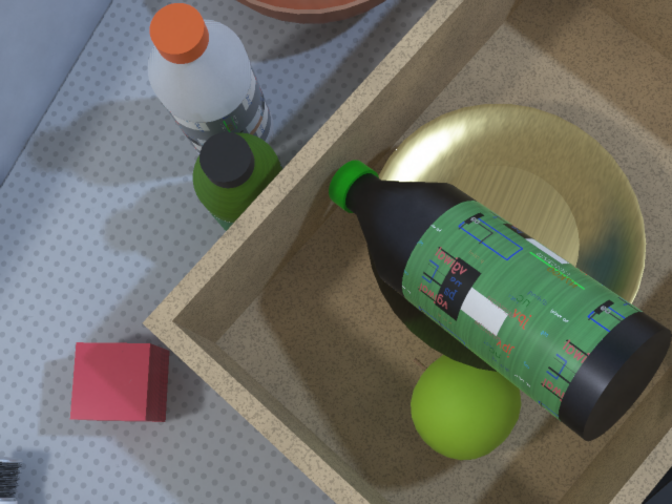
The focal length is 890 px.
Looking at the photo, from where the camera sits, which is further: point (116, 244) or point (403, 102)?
point (116, 244)

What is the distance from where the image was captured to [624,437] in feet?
1.777

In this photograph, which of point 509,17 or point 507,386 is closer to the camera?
point 507,386

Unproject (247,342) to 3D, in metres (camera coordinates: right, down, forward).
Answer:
(-0.060, 0.062, 0.604)

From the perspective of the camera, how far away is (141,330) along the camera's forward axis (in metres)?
0.614

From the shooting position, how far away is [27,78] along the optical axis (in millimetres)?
619

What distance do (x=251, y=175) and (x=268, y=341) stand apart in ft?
0.437

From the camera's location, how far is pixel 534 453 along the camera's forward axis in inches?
22.66

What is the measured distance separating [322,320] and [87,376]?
0.157 m

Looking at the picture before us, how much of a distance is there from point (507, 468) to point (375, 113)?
243 mm

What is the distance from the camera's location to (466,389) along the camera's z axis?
521mm

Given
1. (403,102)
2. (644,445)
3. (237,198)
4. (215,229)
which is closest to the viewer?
(644,445)

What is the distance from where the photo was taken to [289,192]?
502 mm

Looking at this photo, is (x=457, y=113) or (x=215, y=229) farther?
(x=215, y=229)

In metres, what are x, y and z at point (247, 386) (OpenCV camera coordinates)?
(-0.050, 0.076, 0.500)

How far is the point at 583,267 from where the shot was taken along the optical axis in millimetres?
558

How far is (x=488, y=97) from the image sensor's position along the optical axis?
62.7 centimetres

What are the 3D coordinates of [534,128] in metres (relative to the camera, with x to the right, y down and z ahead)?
(0.128, -0.079, 0.573)

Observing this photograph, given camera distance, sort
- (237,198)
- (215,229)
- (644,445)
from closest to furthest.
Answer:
(644,445) → (237,198) → (215,229)

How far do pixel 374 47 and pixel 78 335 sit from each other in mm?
293

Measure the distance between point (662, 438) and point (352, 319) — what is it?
0.218 m

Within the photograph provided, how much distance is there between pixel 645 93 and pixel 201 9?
0.326m

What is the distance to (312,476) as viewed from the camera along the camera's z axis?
46.9 centimetres
